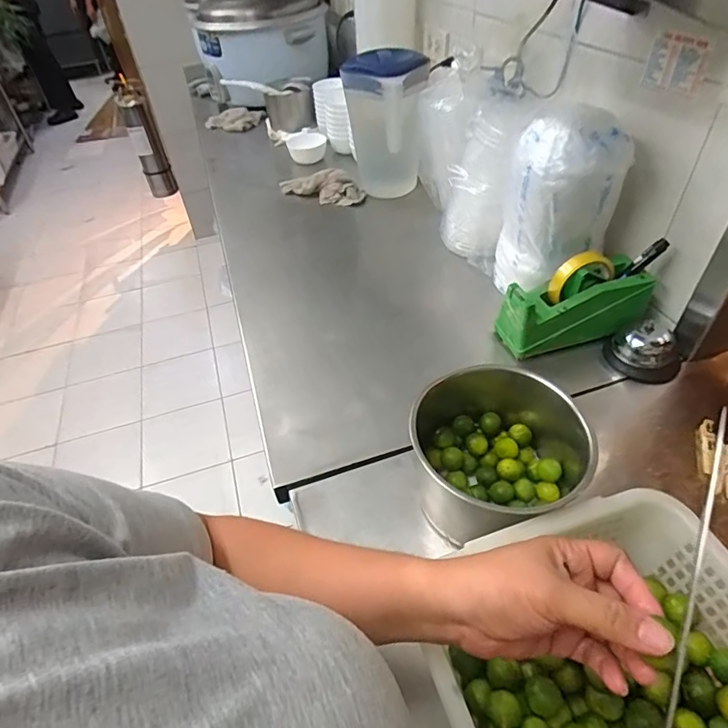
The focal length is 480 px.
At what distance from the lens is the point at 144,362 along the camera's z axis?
83.27 inches

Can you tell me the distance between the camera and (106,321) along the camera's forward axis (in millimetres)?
2482

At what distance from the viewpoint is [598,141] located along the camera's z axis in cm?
62.1

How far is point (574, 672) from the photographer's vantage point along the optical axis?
1.288 feet

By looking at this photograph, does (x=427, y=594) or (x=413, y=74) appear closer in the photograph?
(x=427, y=594)

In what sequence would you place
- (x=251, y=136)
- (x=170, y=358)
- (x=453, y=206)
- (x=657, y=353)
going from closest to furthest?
(x=657, y=353)
(x=453, y=206)
(x=251, y=136)
(x=170, y=358)

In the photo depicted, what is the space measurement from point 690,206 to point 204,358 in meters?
1.881

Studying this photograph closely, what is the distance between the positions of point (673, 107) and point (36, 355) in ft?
8.609

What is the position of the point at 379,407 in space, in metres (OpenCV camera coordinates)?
(0.021, 0.060, 0.667)

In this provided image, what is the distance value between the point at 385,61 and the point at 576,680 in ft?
3.418

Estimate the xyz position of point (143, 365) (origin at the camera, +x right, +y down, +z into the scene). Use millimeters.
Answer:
(-985, 5, 2100)

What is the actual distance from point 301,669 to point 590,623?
161 millimetres

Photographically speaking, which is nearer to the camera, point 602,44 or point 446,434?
point 446,434

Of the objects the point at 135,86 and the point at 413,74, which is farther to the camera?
the point at 135,86

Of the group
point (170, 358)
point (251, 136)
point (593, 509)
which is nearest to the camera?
point (593, 509)

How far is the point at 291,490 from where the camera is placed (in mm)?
578

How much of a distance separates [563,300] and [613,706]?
47.9cm

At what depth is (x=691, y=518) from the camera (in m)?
0.423

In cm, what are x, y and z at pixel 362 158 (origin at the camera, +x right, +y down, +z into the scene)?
(-0.3, -51.1, 116.0)

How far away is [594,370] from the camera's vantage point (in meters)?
0.728

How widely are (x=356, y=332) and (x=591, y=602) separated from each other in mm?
552

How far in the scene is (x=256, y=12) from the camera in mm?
1499

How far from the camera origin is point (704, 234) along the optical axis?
0.625 meters
